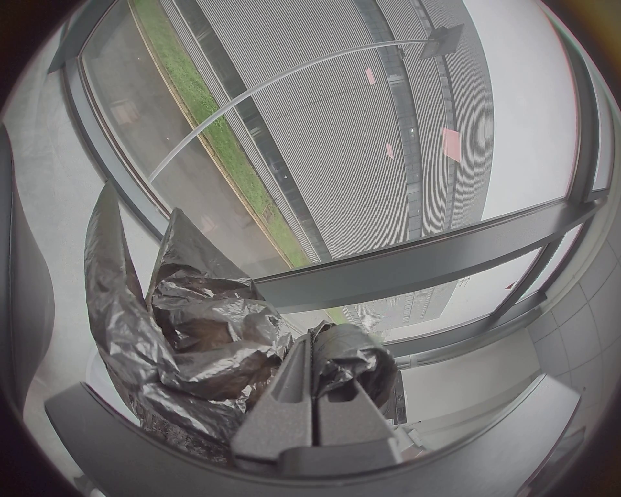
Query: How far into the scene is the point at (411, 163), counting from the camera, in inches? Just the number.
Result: 17.2
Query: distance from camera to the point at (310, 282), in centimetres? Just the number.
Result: 65.4
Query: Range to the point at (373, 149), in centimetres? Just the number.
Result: 50.1
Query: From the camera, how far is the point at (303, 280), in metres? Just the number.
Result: 0.677
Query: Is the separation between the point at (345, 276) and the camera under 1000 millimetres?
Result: Yes
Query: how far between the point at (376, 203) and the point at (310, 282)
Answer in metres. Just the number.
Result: 0.383
